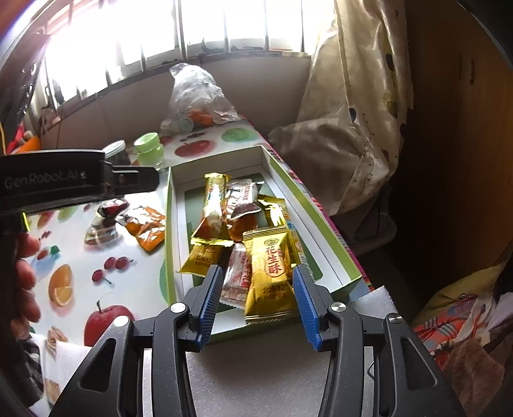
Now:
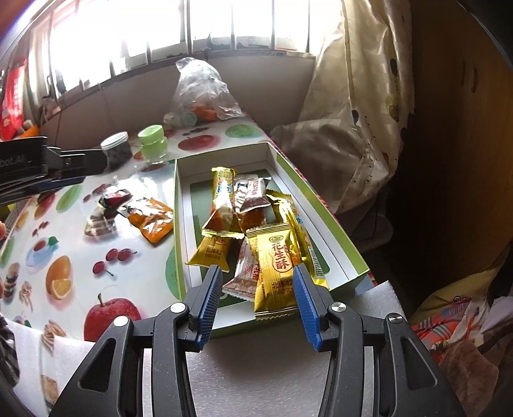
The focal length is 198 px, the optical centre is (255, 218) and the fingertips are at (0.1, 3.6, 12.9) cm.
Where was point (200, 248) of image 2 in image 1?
[190, 256]
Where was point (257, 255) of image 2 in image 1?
[250, 259]
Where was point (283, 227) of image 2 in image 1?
[279, 230]
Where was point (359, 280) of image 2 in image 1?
[352, 285]
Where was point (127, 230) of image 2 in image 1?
[124, 239]
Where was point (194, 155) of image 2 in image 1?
[189, 162]
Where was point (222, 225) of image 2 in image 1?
[211, 232]
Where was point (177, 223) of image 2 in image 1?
[169, 232]
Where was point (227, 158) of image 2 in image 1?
[221, 164]
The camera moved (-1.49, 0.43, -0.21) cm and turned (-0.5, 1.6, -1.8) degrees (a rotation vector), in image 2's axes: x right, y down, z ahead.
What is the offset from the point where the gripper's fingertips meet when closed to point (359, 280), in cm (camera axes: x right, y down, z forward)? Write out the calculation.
Same point in image 1: (352, 285)
Lens distortion: too large to triangulate
Estimated depth ≈ 14.2 cm
Right of the camera ≈ 8.6 cm
Down from the camera ≈ 5.1 cm
Offset = (right, down, depth) − fingertips = (8.6, 5.1, 14.2) − (0.1, 3.6, 12.9) = (8.5, 1.5, 1.3) cm
Between the fingers? no
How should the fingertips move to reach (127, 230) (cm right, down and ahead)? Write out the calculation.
Same point in image 1: (124, 239)
Lens distortion: too large to triangulate
Estimated depth ≈ 22.0 cm
Right of the camera ≈ -16.9 cm
Down from the camera ≈ 1.6 cm
Offset = (right, down, depth) − fingertips = (-16.9, 1.6, 22.0) − (0.1, 3.6, 12.9) = (-17.0, -2.0, 9.1) cm
Between the fingers? no
